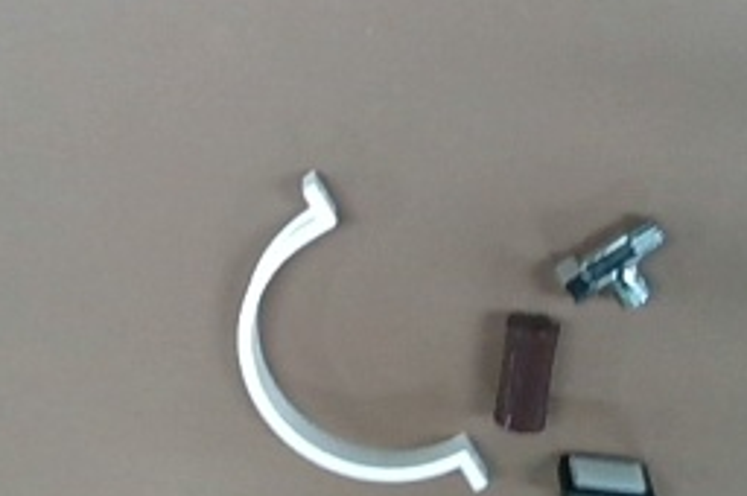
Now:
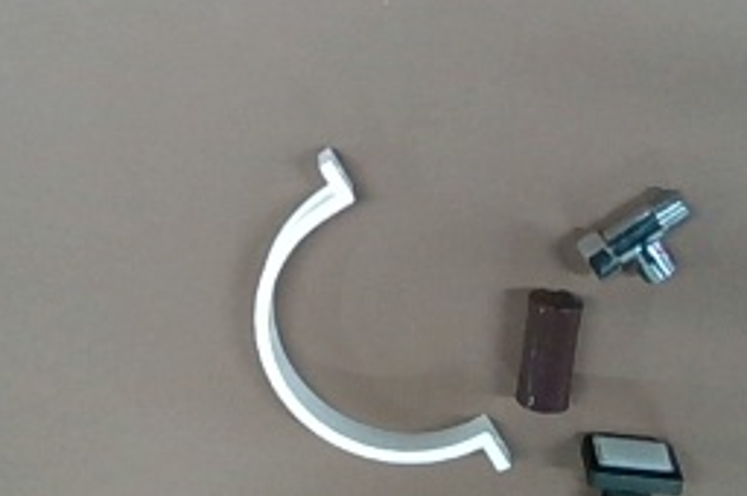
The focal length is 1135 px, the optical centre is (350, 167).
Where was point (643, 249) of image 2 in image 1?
[619, 274]
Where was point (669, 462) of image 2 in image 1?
[643, 482]
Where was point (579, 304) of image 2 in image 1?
[555, 328]
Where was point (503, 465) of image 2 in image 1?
[480, 484]
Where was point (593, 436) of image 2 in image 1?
[569, 456]
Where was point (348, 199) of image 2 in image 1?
[331, 222]
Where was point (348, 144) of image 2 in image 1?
[332, 168]
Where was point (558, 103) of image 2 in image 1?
[538, 131]
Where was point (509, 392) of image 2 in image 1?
[486, 412]
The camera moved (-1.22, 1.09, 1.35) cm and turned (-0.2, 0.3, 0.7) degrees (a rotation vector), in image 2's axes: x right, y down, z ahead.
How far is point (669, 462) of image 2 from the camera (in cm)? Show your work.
In image 1: (643, 482)
Lens distortion: small
With the camera's turn undone = (643, 482) rotated by (0.2, -0.3, -0.7) degrees = (640, 474)
Parallax in x = 640 - 669 = -29 px
Pixels from centre = 640 - 350 = 290 px
Depth = (focal length * move right - pixels from centre * move ahead) / parallax = (1135 * (-1.22) - 290 * 1.35) / (-29) = (-1384.7 - 391.5) / (-29) = -1776.2 / (-29) = 61.2 cm
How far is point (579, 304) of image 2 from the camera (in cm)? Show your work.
In image 1: (555, 328)
Lens distortion: small
With the camera's turn undone = (555, 328) rotated by (0.2, -0.3, -0.7) degrees = (551, 321)
Parallax in x = 551 - 579 = -28 px
Pixels from centre = 551 - 350 = 201 px
Depth = (focal length * move right - pixels from centre * move ahead) / parallax = (1135 * (-1.22) - 201 * 1.35) / (-28) = (-1384.7 - 271.35) / (-28) = -1656.05 / (-28) = 59.1 cm
